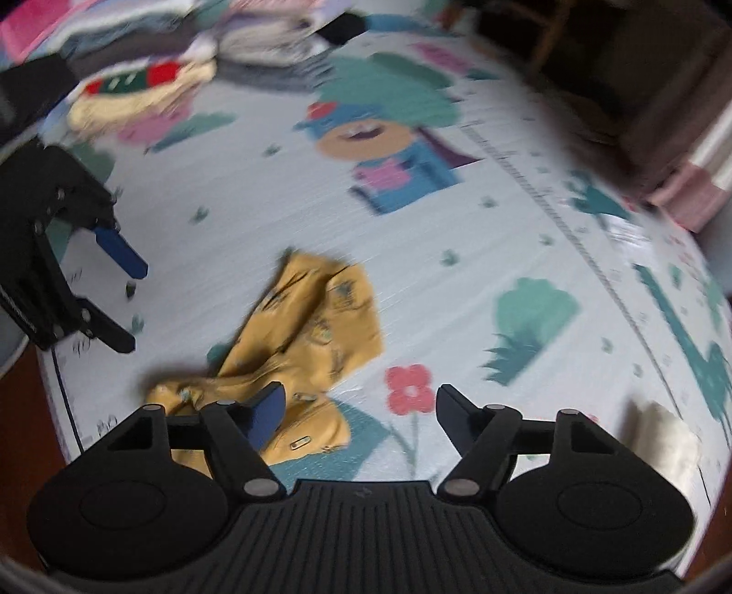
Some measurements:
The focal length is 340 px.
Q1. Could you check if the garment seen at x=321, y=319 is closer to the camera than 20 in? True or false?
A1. True

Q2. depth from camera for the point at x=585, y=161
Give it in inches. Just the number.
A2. 24.8

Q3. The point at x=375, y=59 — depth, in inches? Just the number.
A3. 24.7

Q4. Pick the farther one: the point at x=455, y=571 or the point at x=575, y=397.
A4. point at x=575, y=397

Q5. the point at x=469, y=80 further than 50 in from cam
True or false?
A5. False

